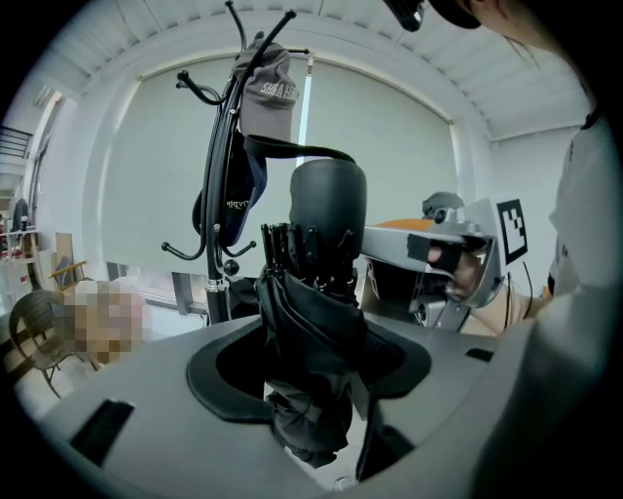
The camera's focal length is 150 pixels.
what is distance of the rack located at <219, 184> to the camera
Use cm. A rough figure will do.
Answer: 24 centimeters.
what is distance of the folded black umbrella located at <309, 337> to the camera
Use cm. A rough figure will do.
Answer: 8 centimeters.
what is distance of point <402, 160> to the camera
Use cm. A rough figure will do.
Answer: 101 centimeters.
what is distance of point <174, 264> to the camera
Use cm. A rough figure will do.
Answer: 77 centimeters.
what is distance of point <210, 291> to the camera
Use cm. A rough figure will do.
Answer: 27 centimeters.
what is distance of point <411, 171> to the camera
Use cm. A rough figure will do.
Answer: 104 centimeters.
